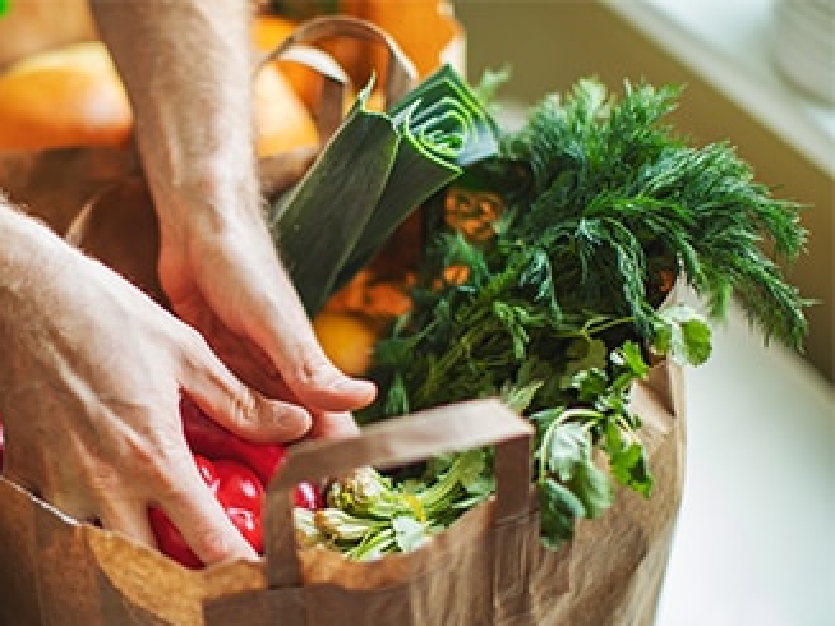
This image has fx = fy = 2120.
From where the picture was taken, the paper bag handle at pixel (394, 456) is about 98 cm away.
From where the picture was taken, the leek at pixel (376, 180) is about 122 cm away.
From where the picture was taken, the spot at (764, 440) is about 152 cm away.
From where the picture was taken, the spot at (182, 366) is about 114 cm away.
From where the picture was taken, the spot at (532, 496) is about 106 cm away.
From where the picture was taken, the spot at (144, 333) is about 113 cm away.
